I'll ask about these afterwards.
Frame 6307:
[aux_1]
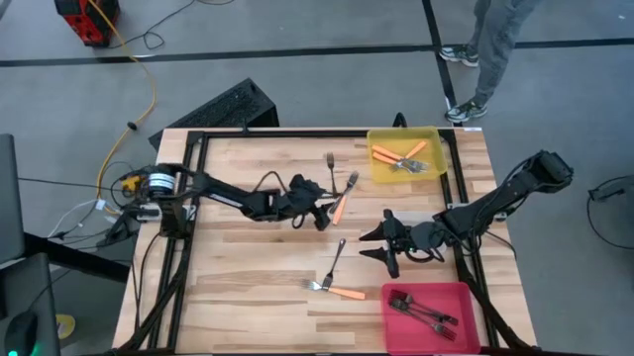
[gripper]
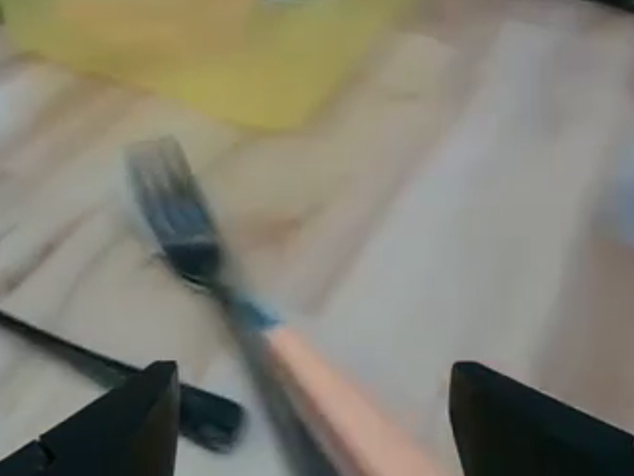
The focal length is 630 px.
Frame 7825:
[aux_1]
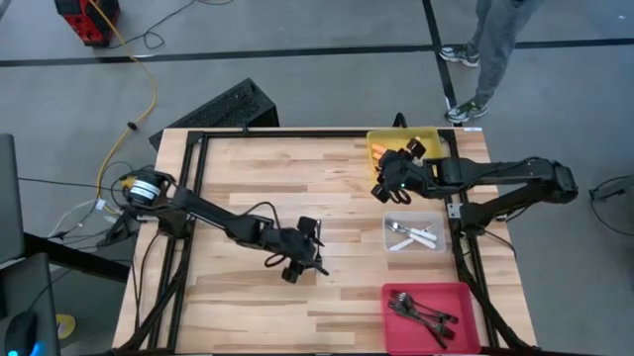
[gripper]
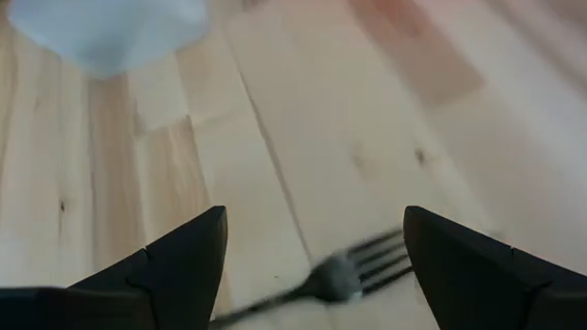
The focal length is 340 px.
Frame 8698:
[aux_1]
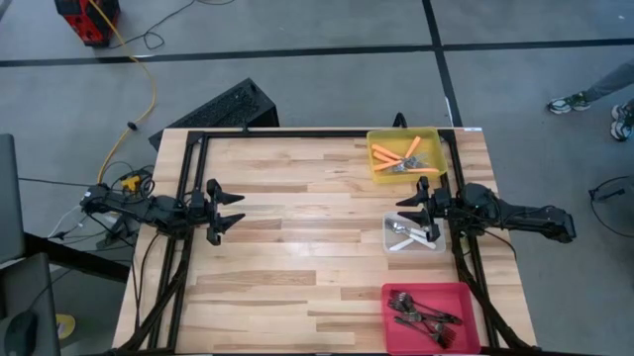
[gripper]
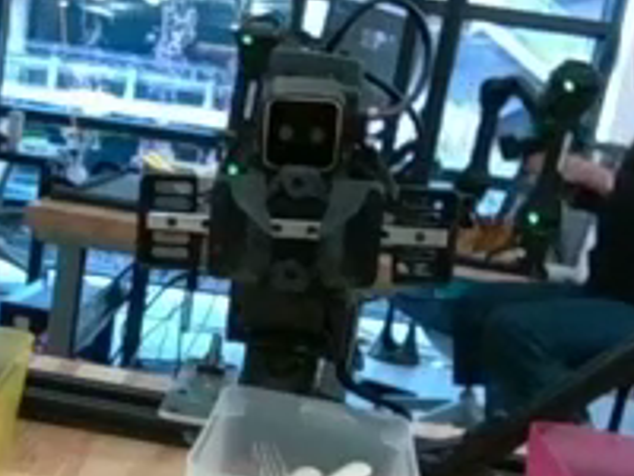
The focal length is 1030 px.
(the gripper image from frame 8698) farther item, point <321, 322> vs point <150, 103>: Point <150, 103>.
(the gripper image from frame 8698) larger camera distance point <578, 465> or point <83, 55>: Point <83, 55>.
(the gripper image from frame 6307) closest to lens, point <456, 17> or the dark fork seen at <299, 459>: The dark fork seen at <299, 459>.
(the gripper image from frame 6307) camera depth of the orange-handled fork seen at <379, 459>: 17.9 cm.
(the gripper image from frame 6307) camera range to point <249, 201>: 25.9 cm.
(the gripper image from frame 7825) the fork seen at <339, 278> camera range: 16.6 cm.
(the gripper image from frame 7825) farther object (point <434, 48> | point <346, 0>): Point <346, 0>.
